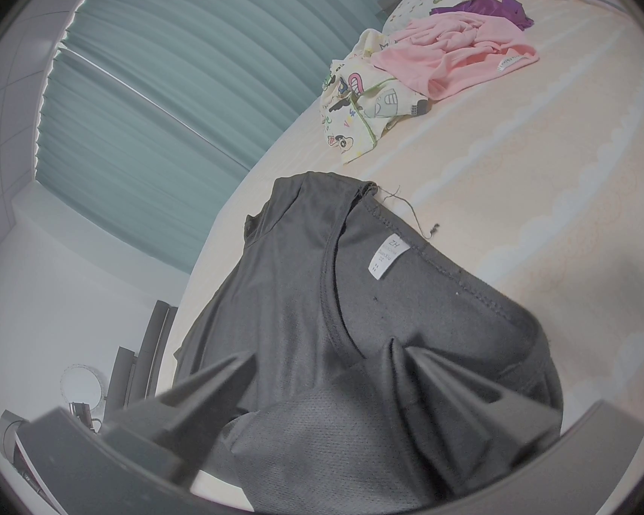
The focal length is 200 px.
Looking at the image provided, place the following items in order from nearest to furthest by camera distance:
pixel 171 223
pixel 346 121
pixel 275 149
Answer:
pixel 346 121 < pixel 275 149 < pixel 171 223

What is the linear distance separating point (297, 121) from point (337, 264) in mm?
1019

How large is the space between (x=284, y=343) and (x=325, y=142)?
346mm

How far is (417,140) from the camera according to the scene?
163 mm

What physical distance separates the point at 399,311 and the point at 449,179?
0.102 metres

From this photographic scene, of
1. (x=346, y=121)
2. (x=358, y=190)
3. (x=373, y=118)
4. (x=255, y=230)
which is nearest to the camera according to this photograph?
(x=358, y=190)

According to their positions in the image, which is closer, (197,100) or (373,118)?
(373,118)

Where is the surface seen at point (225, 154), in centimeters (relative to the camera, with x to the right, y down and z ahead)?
(-78.7, -83.4, 137.5)

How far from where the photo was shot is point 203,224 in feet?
5.926

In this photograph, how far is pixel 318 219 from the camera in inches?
8.11

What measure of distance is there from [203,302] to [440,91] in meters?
0.576

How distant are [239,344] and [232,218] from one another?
0.577 metres

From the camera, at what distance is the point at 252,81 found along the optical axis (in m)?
1.026

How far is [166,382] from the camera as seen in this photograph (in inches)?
16.79

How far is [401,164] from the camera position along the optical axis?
165mm

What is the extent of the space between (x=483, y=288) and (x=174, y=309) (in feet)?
8.506

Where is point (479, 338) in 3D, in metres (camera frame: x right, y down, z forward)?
(0.067, 0.035, 0.066)

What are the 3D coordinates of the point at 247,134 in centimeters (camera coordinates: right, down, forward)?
(-57.6, -94.3, 130.3)

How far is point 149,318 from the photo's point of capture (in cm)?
165.0

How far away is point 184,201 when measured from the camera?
1587mm

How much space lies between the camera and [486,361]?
6.0cm

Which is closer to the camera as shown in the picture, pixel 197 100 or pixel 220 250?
pixel 220 250

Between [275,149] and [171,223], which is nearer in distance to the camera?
[275,149]
